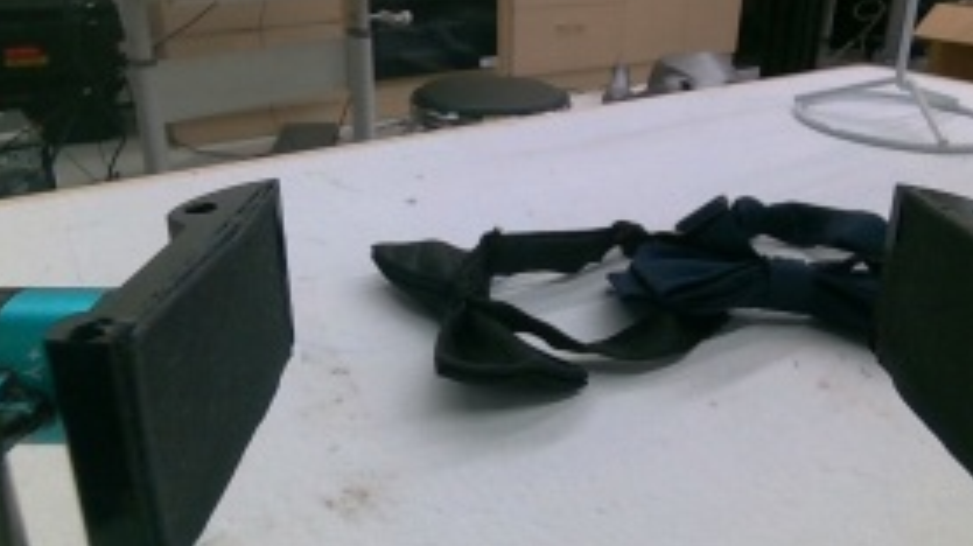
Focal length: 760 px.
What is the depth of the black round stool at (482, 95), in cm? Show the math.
Actual size ≈ 28.9 cm
Opposite edges: (414, 104), (553, 87)
Size in the image = √((553 - 414)² + (104 - 87)²) = 140 px
Depth = focal length · actual size / size in the image = 760 · 28.9 / 140 = 156.9 cm
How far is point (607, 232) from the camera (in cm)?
29.8
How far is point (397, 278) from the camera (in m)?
0.273
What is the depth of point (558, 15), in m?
3.122
